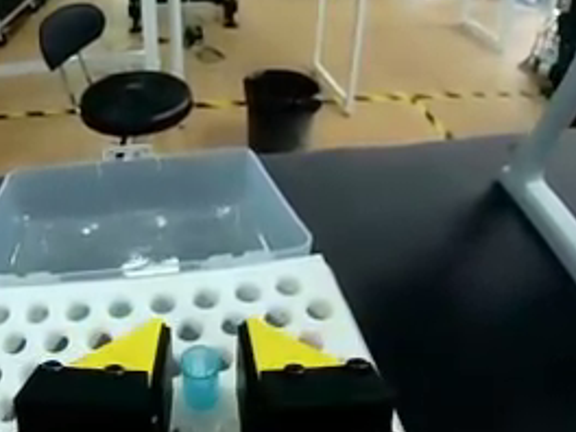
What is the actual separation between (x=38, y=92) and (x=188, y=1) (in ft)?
4.107

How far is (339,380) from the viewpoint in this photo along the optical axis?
0.287 feet

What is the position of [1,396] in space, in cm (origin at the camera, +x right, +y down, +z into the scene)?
(-7.2, 5.1, 10.0)

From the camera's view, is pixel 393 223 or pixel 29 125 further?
pixel 29 125

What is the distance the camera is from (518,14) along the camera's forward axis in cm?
371.2

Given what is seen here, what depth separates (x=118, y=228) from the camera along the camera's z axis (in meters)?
0.228

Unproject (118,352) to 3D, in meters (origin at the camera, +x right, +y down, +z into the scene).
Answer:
(-0.036, 0.031, 0.094)

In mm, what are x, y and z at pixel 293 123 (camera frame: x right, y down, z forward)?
(21, -302, 1507)

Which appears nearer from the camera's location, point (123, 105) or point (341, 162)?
point (341, 162)

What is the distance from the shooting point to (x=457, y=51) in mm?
2742

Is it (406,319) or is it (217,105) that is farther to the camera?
(217,105)

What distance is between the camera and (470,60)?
8.740 feet

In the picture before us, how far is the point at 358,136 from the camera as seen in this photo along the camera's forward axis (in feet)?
6.046

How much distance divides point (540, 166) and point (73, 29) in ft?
3.844

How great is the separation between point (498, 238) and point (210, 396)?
0.224 meters

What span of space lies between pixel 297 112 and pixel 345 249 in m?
1.276

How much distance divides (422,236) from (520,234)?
0.239 ft

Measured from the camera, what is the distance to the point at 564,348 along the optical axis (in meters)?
0.210

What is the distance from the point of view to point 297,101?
1454 millimetres

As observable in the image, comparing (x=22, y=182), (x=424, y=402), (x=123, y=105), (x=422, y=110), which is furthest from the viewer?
(x=422, y=110)

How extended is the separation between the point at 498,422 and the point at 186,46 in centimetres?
257.3

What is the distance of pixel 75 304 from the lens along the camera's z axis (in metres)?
0.131

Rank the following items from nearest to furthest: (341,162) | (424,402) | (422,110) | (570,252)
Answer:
(424,402) → (570,252) → (341,162) → (422,110)
